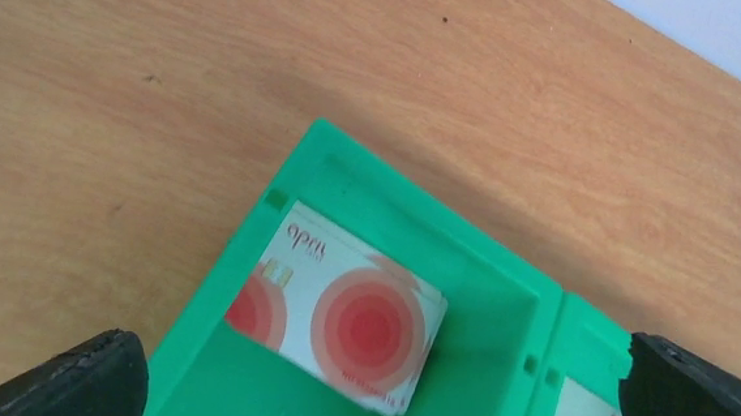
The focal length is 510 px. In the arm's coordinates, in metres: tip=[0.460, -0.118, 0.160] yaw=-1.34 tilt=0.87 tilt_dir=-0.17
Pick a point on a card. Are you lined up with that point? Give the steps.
Card: at (326, 301)
Going straight down, the gripper lands at: (239, 356)
Offset right in the picture ≈ 0.030 m
Offset up in the picture ≈ 0.023 m
Picture right, in the arm's axes = (cos(yaw), sin(yaw)) = (cos(-1.34), sin(-1.34)) = (0.229, -0.973)
Picture up, in the arm's axes = (-sin(yaw), cos(yaw)) = (0.973, 0.229)
Move = offset right × picture right + offset up × picture up = 0.030 × (0.229, -0.973) + 0.023 × (0.973, 0.229) = (0.029, -0.024) m
Goal = tip + move = (0.460, -0.118) + (0.029, -0.024) = (0.489, -0.142) m
Distance to move = √(0.029² + (-0.024)²) = 0.038 m
Lined up (within 0.02 m)? 0.038 ≥ 0.02, so no
